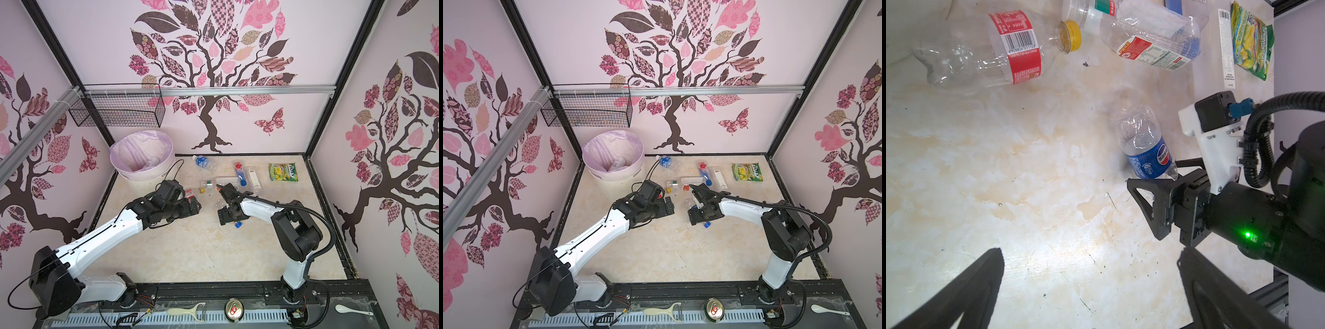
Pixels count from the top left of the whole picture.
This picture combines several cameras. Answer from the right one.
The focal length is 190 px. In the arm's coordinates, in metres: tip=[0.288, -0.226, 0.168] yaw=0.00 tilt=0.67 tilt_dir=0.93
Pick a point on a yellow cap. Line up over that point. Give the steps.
Yellow cap: pixel (1074, 36)
Where the gripper would land: (1033, 203)
Gap right in the image ≈ 0.035 m
Gap up in the image ≈ 0.184 m
Image right, in the arm's axes = (cos(yaw), sin(yaw)) = (cos(0.00), sin(0.00)) = (1.000, 0.000)
Image up, in the arm's axes = (-sin(yaw), cos(yaw)) = (0.000, 1.000)
Move = gap right × image right + gap up × image up = 0.035 × (1.000, 0.000) + 0.184 × (0.000, 1.000) = (0.035, 0.184) m
New position = tip + move = (0.288, -0.226) + (0.035, 0.184) = (0.323, -0.042) m
Distance to move = √(0.035² + 0.184²) = 0.187 m
Lined up already (within 0.02 m)? 0.187 ≥ 0.02, so no
